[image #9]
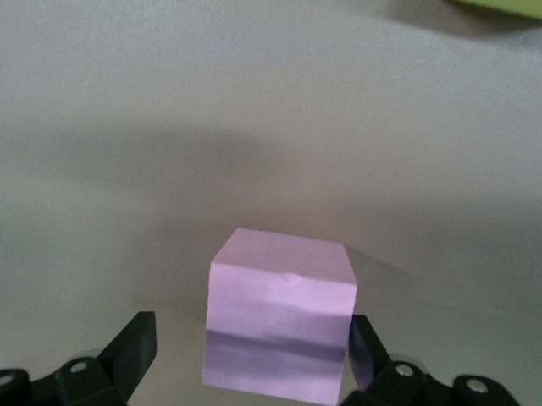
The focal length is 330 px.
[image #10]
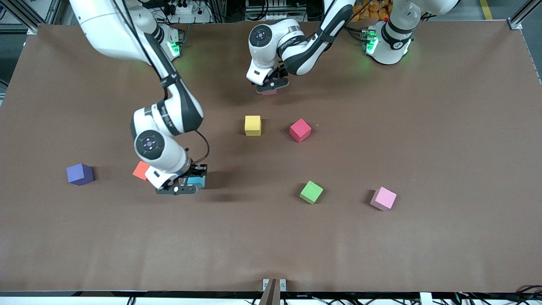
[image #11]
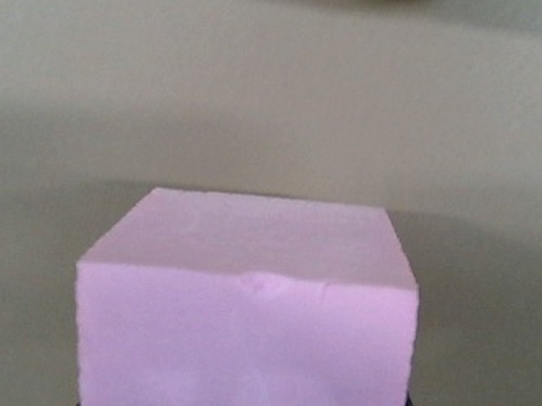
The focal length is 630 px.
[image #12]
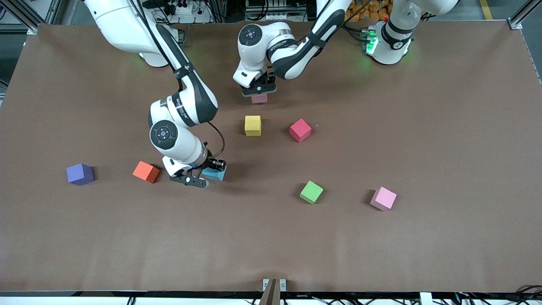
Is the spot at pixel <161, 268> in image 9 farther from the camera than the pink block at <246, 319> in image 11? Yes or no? yes
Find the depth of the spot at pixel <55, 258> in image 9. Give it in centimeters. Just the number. 21.2
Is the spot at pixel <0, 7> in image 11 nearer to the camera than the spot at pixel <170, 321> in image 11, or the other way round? spot at pixel <170, 321> in image 11
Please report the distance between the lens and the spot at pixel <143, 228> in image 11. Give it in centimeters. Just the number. 14.0
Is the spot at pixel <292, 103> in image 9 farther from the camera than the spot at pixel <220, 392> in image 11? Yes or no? yes
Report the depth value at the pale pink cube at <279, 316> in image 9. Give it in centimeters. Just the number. 13.3
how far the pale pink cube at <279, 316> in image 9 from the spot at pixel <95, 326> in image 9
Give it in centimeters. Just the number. 16.2
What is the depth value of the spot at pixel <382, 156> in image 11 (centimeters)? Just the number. 19.8
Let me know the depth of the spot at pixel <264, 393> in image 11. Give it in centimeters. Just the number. 11.8
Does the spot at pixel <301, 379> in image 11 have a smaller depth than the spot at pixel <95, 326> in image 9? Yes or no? yes
